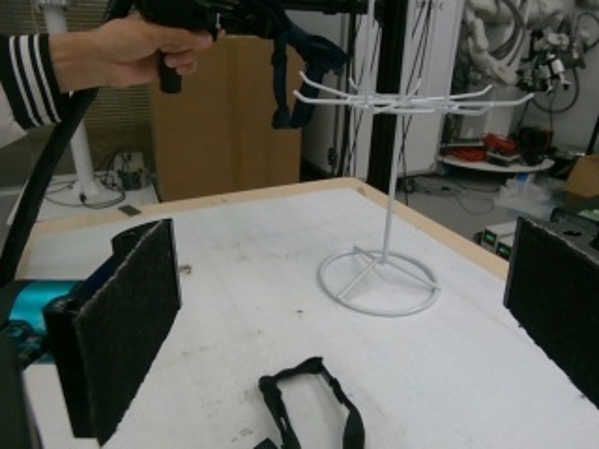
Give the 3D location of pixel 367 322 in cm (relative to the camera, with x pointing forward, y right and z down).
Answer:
(40.3, 6.8, 9.8)

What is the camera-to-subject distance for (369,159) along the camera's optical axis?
1652mm

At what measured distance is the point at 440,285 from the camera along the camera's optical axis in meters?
0.457

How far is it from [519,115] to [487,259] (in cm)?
310.4

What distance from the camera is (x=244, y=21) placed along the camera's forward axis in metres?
0.393

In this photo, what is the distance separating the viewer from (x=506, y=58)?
260.0 centimetres

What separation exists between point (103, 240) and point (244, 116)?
1.622 m

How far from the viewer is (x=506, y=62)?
2592 millimetres

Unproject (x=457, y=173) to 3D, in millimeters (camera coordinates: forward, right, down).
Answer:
(3017, 1178, -382)

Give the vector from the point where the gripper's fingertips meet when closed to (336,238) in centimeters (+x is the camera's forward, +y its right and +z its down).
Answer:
(45.6, 4.2, 1.1)

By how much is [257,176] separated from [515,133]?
6.919 ft

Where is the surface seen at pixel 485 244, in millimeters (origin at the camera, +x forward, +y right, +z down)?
(1781, 820, 87)

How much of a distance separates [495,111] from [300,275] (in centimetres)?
290.1

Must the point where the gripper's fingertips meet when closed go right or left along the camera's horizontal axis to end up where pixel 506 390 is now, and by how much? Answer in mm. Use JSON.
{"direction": "right", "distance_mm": 159}

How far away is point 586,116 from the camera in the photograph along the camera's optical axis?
111.75 inches

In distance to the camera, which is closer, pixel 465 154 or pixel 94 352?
pixel 94 352

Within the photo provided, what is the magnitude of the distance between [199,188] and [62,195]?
2.657 ft

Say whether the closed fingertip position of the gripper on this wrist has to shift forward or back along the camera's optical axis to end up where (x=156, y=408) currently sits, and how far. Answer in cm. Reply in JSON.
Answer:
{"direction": "forward", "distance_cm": 19.2}

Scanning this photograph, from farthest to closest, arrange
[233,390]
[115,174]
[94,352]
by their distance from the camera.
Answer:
1. [115,174]
2. [233,390]
3. [94,352]

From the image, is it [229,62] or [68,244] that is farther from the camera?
[229,62]

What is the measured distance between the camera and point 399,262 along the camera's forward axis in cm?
51.0

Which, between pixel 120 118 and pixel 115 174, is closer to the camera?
pixel 115 174

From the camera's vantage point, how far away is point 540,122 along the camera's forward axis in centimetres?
310.0

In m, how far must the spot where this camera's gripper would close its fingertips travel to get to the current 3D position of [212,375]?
0.265

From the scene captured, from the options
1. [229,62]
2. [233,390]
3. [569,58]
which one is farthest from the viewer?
[569,58]

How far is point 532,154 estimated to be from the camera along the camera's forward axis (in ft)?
9.123

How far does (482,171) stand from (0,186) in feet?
10.851
